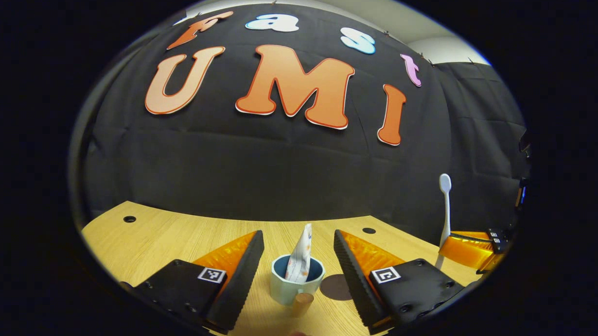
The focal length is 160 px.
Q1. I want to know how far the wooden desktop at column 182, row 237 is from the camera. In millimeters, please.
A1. 324 mm.

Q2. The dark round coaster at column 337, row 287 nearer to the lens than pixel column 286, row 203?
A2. Yes.

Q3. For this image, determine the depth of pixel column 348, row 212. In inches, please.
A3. 25.0 in.

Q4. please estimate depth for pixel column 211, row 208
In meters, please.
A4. 0.487 m.

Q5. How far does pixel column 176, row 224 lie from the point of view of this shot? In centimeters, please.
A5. 37.9 cm.

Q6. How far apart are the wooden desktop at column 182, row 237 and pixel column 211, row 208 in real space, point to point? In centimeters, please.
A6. 17.9 cm.

